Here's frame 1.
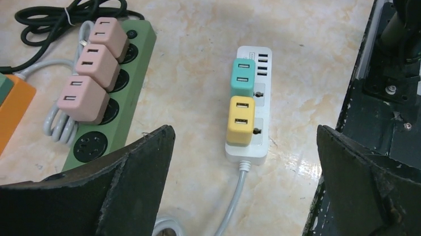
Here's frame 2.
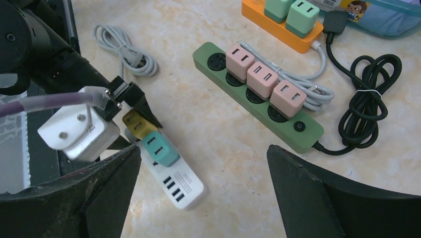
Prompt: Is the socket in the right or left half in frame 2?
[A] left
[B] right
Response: [B] right

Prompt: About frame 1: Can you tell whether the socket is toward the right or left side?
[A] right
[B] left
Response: [B] left

